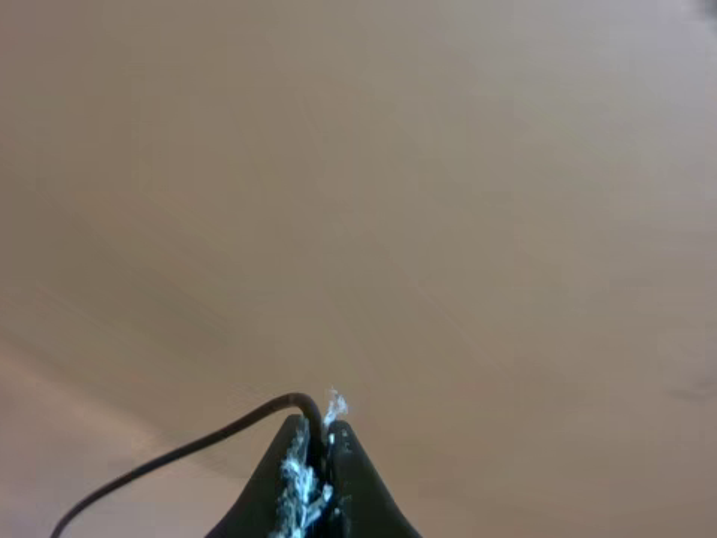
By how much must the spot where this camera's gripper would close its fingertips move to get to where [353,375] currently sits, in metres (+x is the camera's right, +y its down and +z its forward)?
(0.000, 0.096, 0.498)

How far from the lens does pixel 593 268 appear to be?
0.515 metres

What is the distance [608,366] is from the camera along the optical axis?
22.50 inches

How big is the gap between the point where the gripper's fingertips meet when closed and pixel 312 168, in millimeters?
399

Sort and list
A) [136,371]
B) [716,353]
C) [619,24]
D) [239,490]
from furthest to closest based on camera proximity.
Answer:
1. [239,490]
2. [136,371]
3. [716,353]
4. [619,24]

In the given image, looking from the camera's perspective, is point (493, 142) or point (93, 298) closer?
point (493, 142)

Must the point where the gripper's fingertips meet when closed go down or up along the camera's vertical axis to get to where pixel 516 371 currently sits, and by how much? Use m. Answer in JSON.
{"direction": "down", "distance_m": 0.085}

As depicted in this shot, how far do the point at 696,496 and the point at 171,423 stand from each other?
710 millimetres

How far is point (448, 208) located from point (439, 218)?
14 millimetres

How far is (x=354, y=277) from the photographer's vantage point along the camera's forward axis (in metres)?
0.525

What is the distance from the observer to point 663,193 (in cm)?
47.7

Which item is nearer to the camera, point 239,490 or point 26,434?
point 26,434

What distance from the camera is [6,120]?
45.5 centimetres

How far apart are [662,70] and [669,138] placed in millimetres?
61

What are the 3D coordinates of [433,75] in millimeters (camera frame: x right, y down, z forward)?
(65, -168, 427)

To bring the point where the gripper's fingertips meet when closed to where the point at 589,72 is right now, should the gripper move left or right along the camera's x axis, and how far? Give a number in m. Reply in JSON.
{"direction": "right", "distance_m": 0.204}

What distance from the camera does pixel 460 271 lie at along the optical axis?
0.520 m

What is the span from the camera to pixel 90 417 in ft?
2.078

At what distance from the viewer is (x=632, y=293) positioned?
0.527 m

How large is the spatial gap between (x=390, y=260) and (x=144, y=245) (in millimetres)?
270

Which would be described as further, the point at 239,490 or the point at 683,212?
the point at 239,490

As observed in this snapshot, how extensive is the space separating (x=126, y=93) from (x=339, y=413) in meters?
0.443

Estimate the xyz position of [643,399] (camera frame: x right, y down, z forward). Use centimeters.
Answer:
(33.3, 15.4, 59.1)

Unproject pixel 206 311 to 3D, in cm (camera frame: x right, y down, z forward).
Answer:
(-17.8, 5.0, 55.7)

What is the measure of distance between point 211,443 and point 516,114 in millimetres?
571

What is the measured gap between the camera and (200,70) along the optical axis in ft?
1.399

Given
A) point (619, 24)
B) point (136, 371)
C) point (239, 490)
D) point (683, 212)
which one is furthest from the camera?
point (239, 490)
